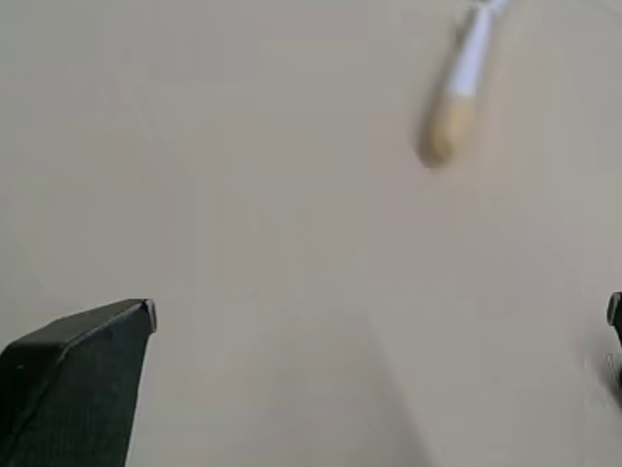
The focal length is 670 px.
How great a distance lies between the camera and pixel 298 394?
0.145 metres

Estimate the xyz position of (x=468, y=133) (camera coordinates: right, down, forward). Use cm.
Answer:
(5.7, -3.6, 24.1)

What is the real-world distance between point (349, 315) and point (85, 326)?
0.091 meters

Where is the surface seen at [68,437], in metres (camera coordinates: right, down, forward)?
(-0.026, 0.022, 0.072)

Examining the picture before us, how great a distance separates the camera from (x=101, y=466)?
81 millimetres

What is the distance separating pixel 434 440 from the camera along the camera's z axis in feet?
0.470

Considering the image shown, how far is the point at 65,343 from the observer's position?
75 millimetres

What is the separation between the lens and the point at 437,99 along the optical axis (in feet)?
0.841

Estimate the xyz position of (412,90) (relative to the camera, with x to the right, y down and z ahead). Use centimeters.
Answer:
(3.9, -5.5, 25.7)

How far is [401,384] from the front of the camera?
0.153 m

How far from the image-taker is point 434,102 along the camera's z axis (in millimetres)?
254

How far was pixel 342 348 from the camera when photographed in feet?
0.516

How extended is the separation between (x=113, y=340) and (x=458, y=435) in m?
0.088

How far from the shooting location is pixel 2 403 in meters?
0.067
